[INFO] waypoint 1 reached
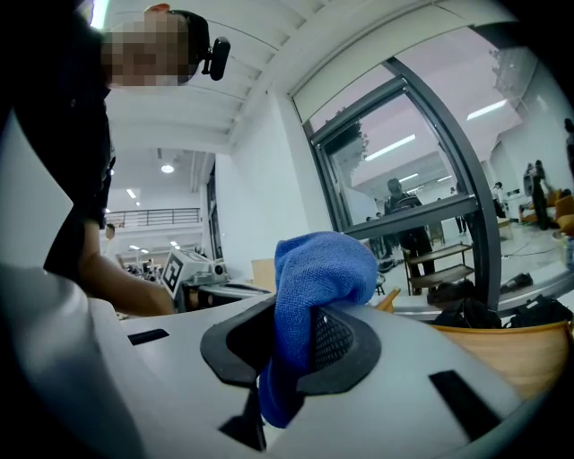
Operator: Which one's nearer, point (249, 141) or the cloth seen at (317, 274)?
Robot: cloth seen at (317, 274)
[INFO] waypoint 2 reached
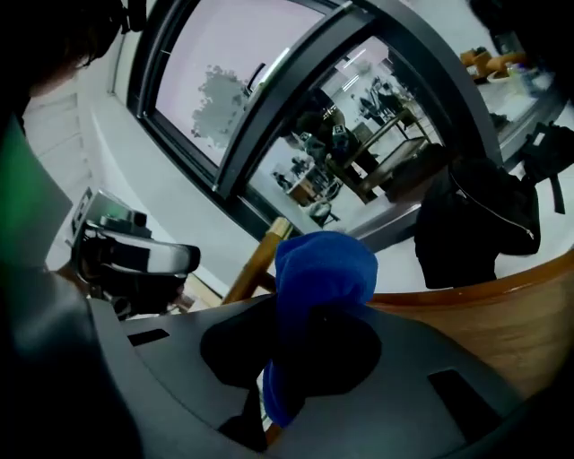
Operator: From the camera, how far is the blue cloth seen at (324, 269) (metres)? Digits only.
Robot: 0.080
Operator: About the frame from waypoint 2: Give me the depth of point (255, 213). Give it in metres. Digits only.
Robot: 0.688
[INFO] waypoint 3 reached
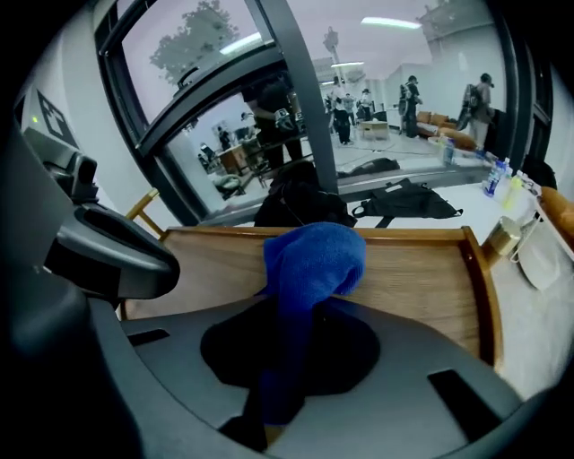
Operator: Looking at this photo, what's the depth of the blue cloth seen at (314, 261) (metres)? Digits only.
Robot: 0.086
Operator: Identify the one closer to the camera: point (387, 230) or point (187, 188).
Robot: point (387, 230)
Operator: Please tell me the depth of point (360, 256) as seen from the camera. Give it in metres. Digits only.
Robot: 0.092
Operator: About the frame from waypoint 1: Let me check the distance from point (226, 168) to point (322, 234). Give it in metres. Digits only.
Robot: 2.466
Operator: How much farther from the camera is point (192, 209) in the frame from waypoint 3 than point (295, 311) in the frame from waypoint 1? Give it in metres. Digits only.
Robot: 0.753
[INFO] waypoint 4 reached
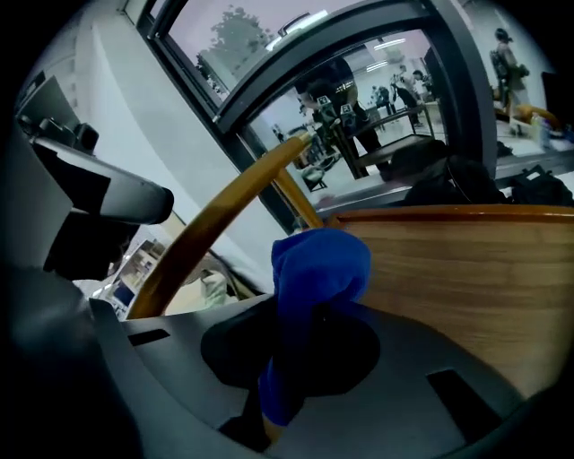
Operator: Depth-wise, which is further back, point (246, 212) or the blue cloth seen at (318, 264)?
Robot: point (246, 212)
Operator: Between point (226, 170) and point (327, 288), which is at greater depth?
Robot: point (226, 170)
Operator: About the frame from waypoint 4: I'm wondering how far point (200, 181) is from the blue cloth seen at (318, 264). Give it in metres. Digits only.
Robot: 0.529
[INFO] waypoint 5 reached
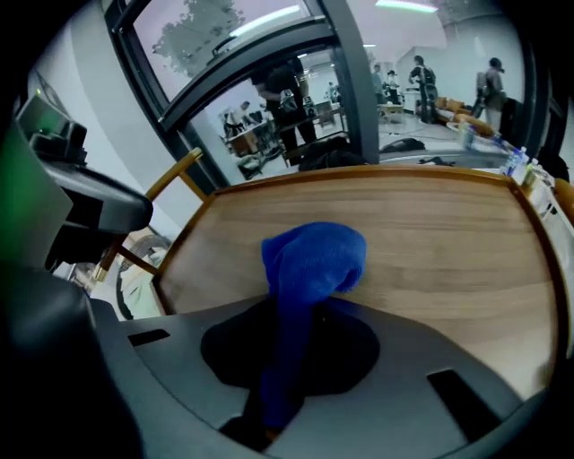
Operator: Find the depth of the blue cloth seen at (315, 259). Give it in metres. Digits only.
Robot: 0.088
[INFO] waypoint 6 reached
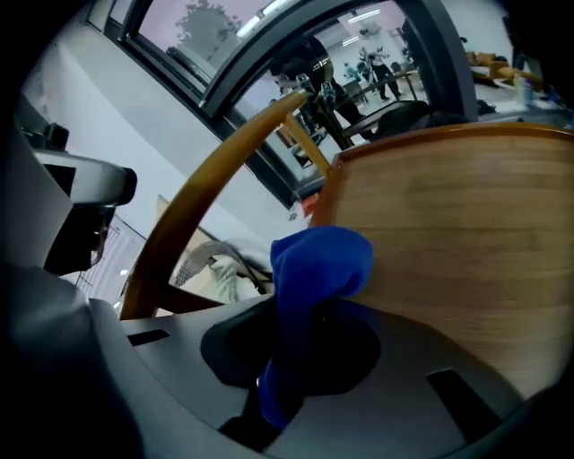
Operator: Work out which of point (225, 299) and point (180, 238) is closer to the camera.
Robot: point (180, 238)
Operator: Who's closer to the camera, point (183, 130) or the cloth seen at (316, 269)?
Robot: cloth seen at (316, 269)
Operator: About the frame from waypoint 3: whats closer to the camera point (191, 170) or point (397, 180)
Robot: point (397, 180)
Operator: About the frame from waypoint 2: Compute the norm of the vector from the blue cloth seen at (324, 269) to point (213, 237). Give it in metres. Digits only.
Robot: 0.555
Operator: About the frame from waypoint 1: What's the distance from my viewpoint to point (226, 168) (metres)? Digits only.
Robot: 2.036
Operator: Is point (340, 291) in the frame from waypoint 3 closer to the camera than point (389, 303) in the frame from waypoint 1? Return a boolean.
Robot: true
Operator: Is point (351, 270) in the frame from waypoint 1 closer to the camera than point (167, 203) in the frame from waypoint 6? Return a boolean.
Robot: true
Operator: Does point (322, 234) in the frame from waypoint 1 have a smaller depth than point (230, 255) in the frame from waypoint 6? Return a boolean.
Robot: true
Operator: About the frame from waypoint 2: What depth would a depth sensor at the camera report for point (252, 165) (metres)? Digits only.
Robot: 0.543
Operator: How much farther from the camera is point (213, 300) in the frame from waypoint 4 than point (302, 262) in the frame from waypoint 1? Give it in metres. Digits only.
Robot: 0.403
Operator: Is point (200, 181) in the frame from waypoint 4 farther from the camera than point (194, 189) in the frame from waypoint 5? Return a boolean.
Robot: true
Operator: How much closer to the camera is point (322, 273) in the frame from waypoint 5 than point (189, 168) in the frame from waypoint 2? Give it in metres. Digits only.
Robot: 0.450
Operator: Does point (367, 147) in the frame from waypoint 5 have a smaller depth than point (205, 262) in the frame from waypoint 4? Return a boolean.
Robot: true
